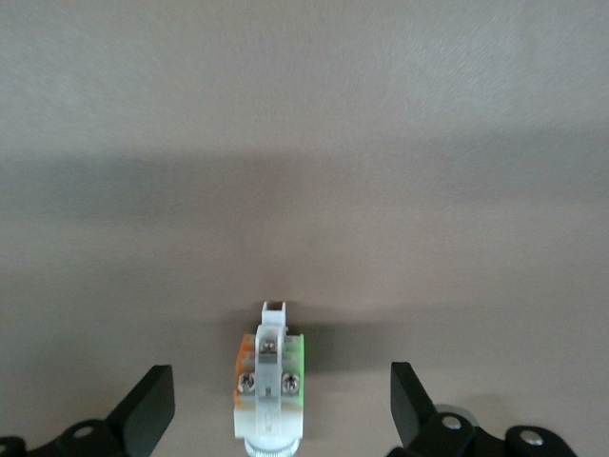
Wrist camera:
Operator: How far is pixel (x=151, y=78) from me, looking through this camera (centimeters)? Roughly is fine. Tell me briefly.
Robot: Pixel (x=151, y=78) sits 15 cm from the camera.
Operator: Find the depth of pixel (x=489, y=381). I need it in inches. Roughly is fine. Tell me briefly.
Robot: Measured from the camera, pixel (x=489, y=381) is 8 in away.
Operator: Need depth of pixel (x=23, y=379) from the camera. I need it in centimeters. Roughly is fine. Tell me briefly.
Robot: Looking through the camera, pixel (x=23, y=379) is about 19 cm away.
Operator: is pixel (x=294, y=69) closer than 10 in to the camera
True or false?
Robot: True.
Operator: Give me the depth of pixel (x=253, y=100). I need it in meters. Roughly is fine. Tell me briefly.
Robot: Looking through the camera, pixel (x=253, y=100) is about 0.15 m away.
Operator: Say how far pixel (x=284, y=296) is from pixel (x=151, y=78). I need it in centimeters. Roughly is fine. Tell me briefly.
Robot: The distance of pixel (x=284, y=296) from pixel (x=151, y=78) is about 11 cm.
